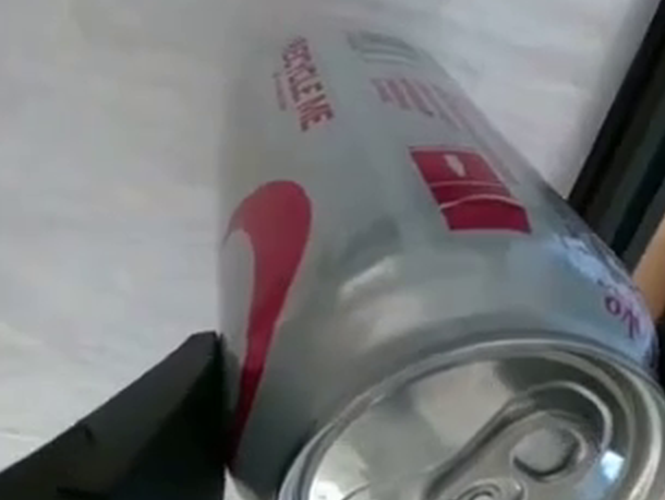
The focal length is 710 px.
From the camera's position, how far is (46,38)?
0.175 meters

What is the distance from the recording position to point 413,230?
0.091m

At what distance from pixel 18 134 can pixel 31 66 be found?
19mm

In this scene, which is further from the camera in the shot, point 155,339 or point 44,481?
point 155,339

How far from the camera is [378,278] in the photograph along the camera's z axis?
8.8 centimetres

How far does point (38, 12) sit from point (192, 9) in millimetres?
36

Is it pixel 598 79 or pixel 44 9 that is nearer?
pixel 44 9

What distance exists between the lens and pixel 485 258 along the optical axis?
87 mm

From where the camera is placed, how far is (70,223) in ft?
0.654

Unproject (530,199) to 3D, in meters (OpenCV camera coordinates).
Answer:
(0.028, -0.007, 0.100)

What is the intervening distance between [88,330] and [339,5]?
120 millimetres

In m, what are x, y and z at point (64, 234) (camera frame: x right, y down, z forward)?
(-0.074, -0.004, 0.201)

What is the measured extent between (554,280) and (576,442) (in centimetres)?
2.3

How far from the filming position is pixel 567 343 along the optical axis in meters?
0.083

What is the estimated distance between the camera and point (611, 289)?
3.58 inches

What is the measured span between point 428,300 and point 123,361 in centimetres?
16.1

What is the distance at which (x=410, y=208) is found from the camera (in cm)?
9.5

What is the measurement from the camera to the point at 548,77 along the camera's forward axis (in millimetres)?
201

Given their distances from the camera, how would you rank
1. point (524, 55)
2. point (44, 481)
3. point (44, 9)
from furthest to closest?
point (524, 55) > point (44, 9) > point (44, 481)

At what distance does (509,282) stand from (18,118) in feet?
0.480

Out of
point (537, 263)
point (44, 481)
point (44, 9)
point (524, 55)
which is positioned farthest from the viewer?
point (524, 55)

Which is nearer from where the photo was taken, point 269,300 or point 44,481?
point 44,481

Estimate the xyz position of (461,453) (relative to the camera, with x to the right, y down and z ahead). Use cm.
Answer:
(1.7, 2.7, 9.1)
